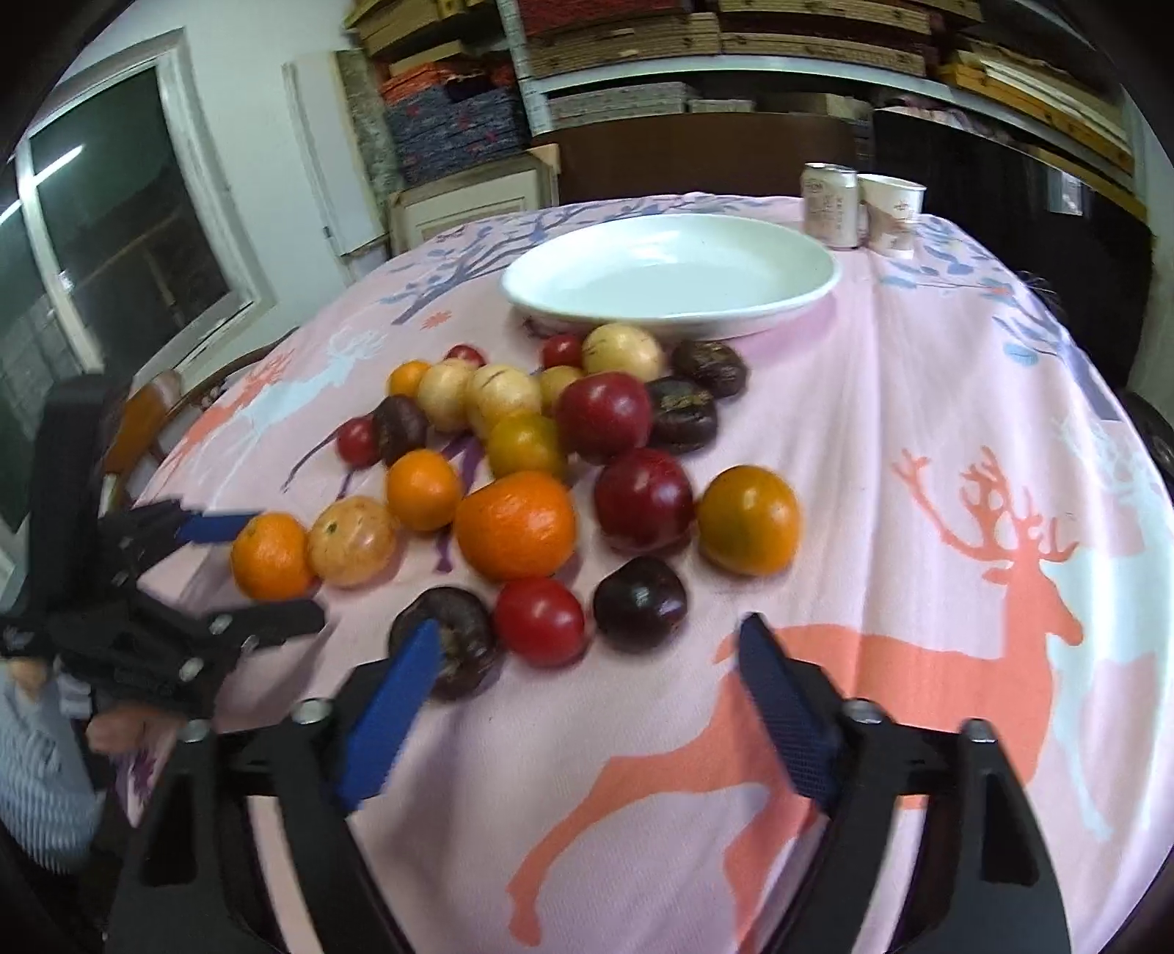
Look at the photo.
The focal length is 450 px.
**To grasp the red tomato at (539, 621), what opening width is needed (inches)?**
Roughly 1.2 inches

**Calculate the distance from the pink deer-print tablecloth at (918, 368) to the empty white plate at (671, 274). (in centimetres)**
Roughly 21.8 centimetres

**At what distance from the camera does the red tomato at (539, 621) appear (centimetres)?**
Roughly 13.8 centimetres

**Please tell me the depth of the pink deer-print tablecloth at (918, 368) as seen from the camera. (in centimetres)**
Roughly 21.6 centimetres

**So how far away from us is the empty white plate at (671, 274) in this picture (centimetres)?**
Roughly 34.8 centimetres

